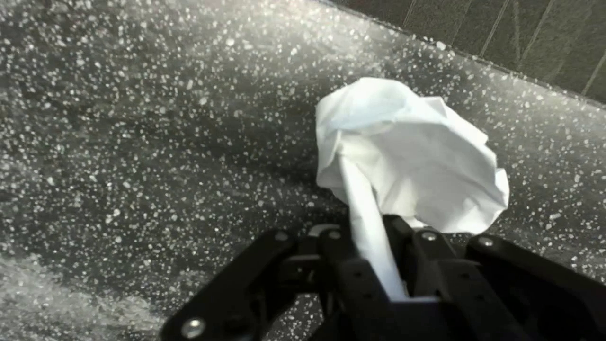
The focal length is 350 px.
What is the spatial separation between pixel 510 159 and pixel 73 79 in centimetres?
22.6

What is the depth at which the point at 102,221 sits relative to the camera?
7.87 inches

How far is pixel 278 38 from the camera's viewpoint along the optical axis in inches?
6.54

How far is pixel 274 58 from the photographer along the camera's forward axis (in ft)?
0.554

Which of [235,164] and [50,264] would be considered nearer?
[235,164]

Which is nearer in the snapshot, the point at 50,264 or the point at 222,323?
the point at 222,323

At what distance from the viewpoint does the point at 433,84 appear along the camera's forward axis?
0.548 feet

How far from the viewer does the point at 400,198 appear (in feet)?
0.516

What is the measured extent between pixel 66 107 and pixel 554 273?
225mm

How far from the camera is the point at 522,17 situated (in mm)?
922

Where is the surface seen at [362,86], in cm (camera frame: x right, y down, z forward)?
(2.6, -3.9, 15.6)

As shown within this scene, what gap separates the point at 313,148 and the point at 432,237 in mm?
76

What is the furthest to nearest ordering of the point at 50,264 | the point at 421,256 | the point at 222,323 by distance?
the point at 50,264 > the point at 421,256 > the point at 222,323

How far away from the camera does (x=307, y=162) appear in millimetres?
182

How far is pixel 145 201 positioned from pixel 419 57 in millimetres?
163

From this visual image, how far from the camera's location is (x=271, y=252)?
11.3 centimetres

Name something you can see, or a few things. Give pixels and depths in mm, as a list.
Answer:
- crumpled tissue [416,161]: 149 mm

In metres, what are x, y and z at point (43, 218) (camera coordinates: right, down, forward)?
(-0.152, 0.026, 0.202)
